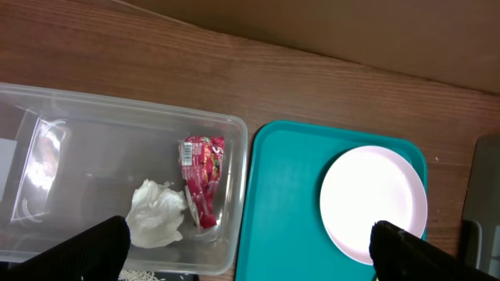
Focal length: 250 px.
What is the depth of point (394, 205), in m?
0.430
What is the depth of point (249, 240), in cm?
39.2
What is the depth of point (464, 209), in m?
0.437
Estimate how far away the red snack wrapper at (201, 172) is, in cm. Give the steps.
True size ≈ 13.0 cm
Edge pixels: (201, 136), (201, 229)
Size in pixels = 229 - 136 = 93 px
Depth = focal length × true size / size in pixels = 250 × 13.0 / 93 = 34.9 cm
